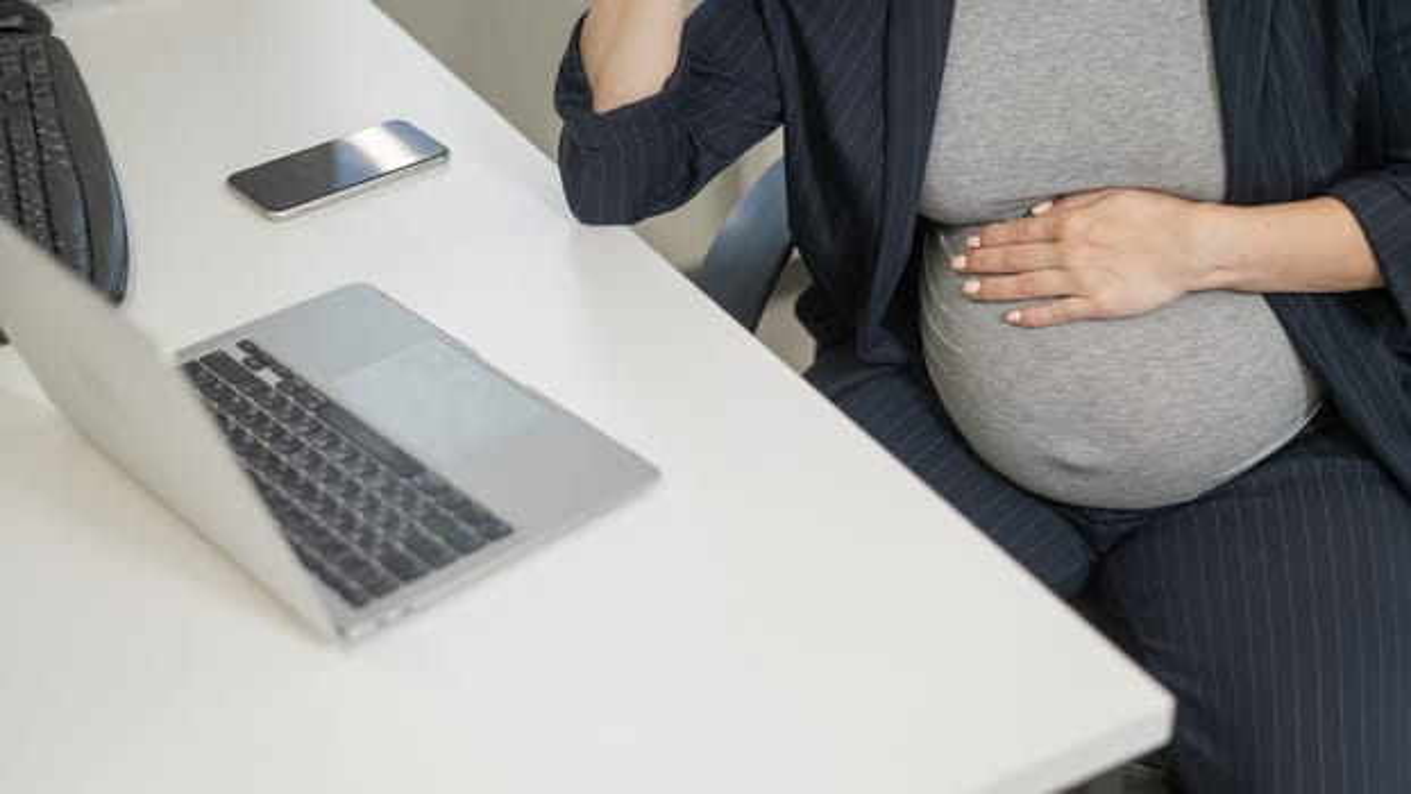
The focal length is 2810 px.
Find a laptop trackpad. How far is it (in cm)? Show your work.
Location: (438, 402)
Endpoints: (330, 384), (547, 414)
Span in the image = sqrt((547 - 330)**2 + (414 - 384)**2) = 219 px
Real span ~ 12.3 cm
Depth = focal length * real span / span in the image = 2810 * 12.3 / 219 = 157.8 cm
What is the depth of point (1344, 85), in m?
1.730
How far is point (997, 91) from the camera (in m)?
1.775
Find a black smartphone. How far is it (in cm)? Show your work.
Location: (336, 169)
Endpoints: (237, 191), (438, 141)
Span in the image = sqrt((438 - 237)**2 + (191 - 141)**2) = 207 px
Real span ~ 13.4 cm
Depth = focal length * real span / span in the image = 2810 * 13.4 / 207 = 181.9 cm
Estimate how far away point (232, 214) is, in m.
1.779
